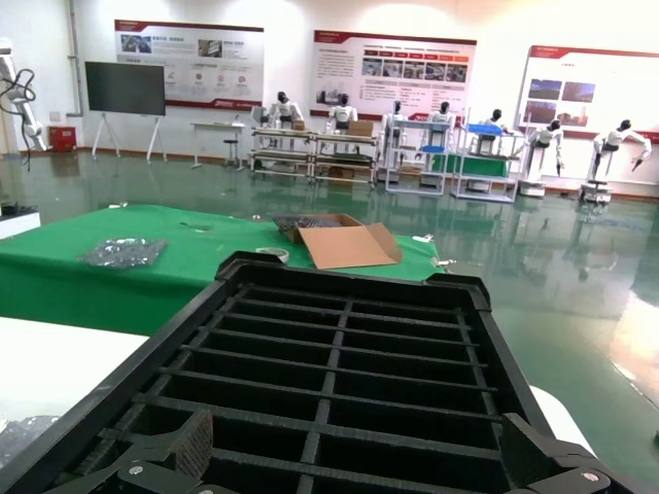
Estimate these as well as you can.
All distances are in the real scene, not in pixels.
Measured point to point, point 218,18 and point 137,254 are 274.5 inches apart.
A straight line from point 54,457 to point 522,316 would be 122.6 inches long.
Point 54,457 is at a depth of 9.6 inches.
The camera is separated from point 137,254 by 39.7 inches.
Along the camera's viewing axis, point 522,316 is 114.8 inches out.
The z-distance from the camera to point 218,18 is 261.6 inches.
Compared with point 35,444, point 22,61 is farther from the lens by 220.6 inches.
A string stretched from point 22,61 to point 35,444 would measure 301.4 inches.
